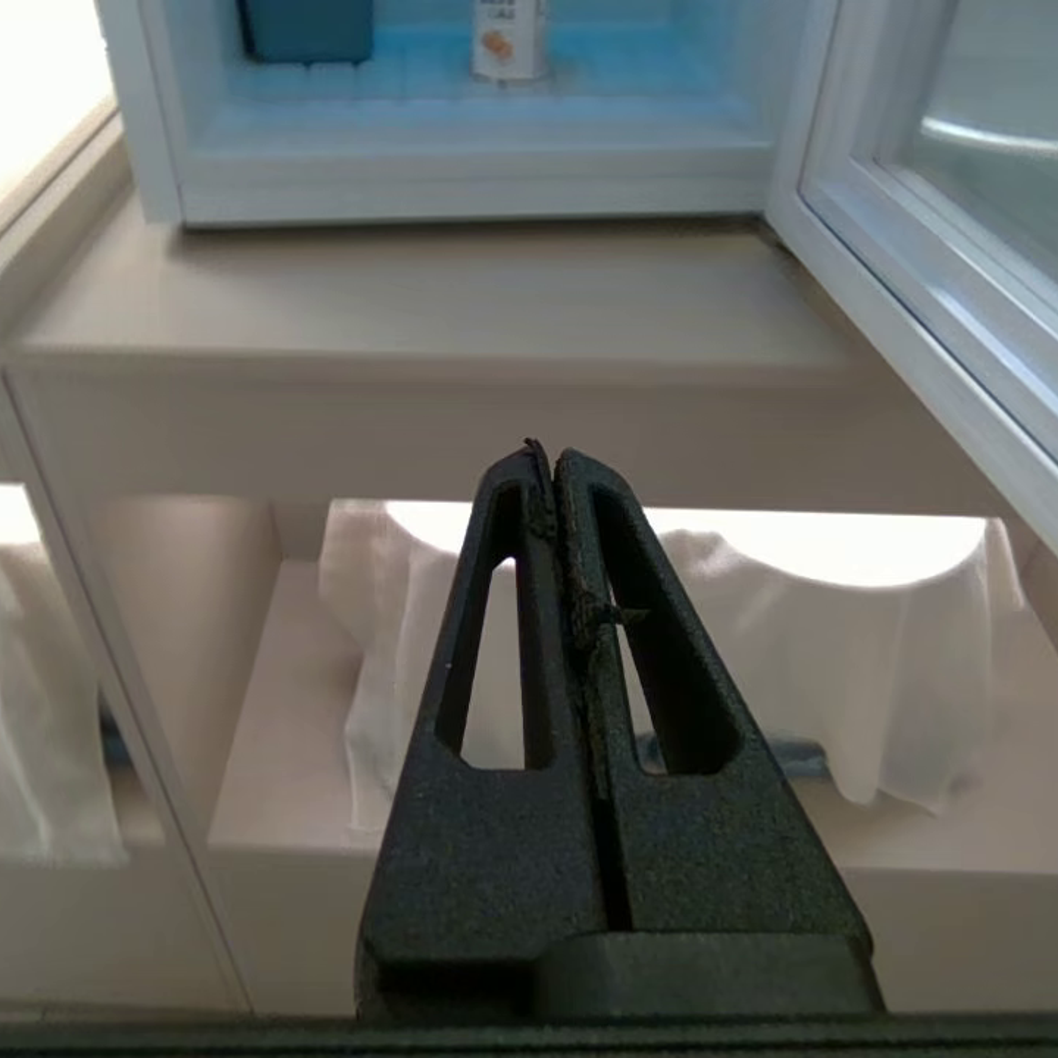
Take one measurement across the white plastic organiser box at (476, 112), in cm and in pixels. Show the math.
True size ≈ 34.7 cm
Opposite edges: (124, 112), (807, 112)
Size in the image = 807 - 124 = 683 px
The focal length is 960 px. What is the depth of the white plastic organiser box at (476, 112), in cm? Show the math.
Distance from the camera = focal length × true size / size in the image = 960 × 34.7 / 683 = 48.8 cm
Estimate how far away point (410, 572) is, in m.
0.75
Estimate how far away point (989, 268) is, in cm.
36.9
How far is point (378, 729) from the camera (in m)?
0.83
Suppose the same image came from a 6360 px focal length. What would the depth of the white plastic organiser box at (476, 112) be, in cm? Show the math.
Distance from the camera = focal length × true size / size in the image = 6360 × 34.7 / 683 = 323.1 cm
